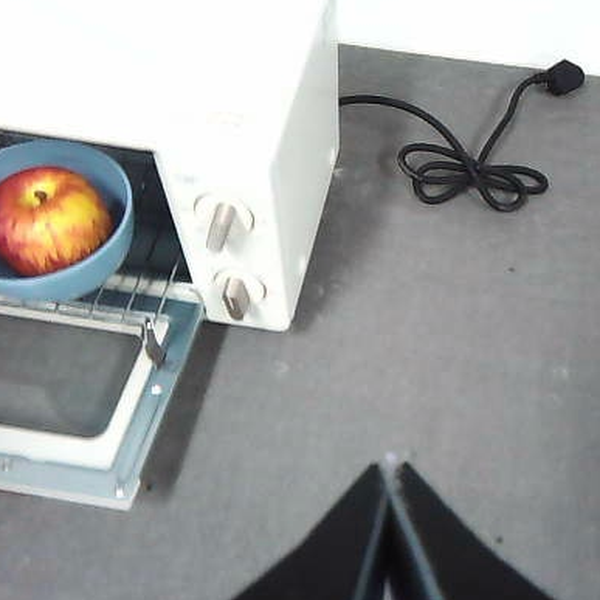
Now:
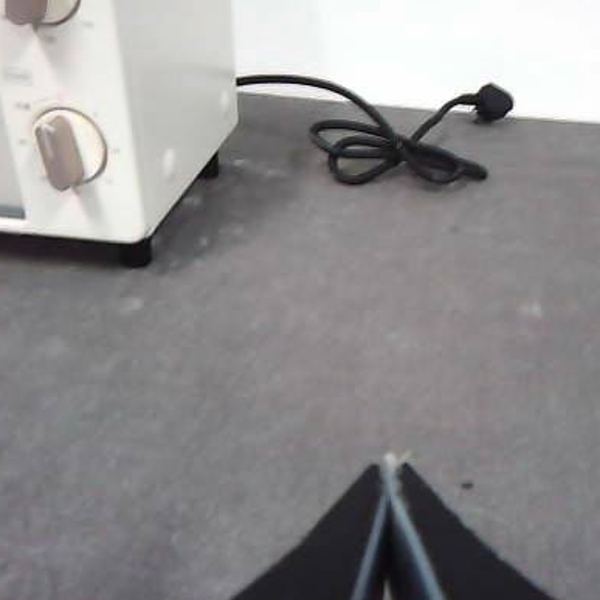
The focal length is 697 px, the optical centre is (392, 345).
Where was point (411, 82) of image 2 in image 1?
[490, 42]
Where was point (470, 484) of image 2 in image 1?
[501, 539]
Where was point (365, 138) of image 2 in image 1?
[442, 163]
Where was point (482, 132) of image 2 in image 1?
[554, 109]
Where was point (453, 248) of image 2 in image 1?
[509, 294]
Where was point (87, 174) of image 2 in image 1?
[253, 304]
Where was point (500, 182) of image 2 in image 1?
[558, 193]
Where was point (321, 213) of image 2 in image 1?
[408, 247]
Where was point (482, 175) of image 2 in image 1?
[543, 189]
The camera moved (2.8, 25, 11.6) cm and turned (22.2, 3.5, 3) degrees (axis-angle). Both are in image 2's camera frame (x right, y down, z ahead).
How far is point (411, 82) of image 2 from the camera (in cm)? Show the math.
In image 1: (490, 42)
Lens distortion: small
Without the rotation = (490, 42) rotated by (-22.2, -3.5, -3) degrees = (432, 327)
Disparity in y = 327 − 82 = 245 px
Pixels from centre = 327 − 345 = -18 px
Depth = (focal length × move down − pixels from centre × move ahead) / disparity = (697 × 25 − (-18) × 11.6) / 245 = (17425 − (-208.8)) / 245 = 17633.8 / 245 = 72.0 cm
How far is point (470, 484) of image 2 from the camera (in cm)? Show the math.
In image 1: (501, 539)
Lens distortion: small
Without the rotation = (501, 539) rotated by (-22.2, -3.5, -3) degrees = (496, 874)
Disparity in y = 874 − 484 = 390 px
Pixels from centre = 874 − 345 = 529 px
Depth = (focal length × move down − pixels from centre × move ahead) / disparity = (697 × 25 − 529 × 11.6) / 390 = (17425 − 6136.4) / 390 = 11288.6 / 390 = 28.9 cm
